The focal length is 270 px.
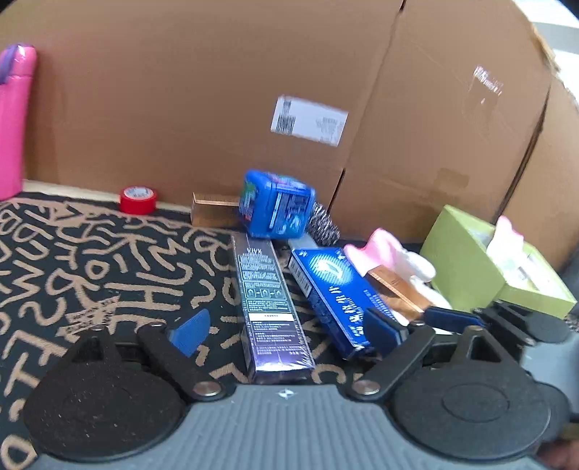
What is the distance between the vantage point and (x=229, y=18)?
195 millimetres

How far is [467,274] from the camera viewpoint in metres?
0.26

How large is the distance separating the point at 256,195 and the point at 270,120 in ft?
0.32

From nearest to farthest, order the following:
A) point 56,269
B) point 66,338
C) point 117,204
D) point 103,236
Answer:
point 66,338 → point 56,269 → point 103,236 → point 117,204

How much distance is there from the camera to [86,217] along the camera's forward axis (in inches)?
9.00

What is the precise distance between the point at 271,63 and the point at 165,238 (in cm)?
20.8

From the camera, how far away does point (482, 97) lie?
258 mm

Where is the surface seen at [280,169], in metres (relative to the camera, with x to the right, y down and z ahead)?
(-0.007, -0.088, 0.304)

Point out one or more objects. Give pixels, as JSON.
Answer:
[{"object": "dark box", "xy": [269, 307]}]

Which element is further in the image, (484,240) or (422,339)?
(484,240)

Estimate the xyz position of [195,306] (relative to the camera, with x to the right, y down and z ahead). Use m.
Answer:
(-0.070, 0.047, 0.193)

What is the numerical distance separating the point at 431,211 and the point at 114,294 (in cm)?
41.0

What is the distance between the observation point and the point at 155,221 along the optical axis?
26.2 centimetres

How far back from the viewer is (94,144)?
24.9cm

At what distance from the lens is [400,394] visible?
5.7 cm

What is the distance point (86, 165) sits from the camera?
0.26 metres

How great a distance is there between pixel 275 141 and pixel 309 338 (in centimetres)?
20.7

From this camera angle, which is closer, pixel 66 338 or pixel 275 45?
pixel 66 338
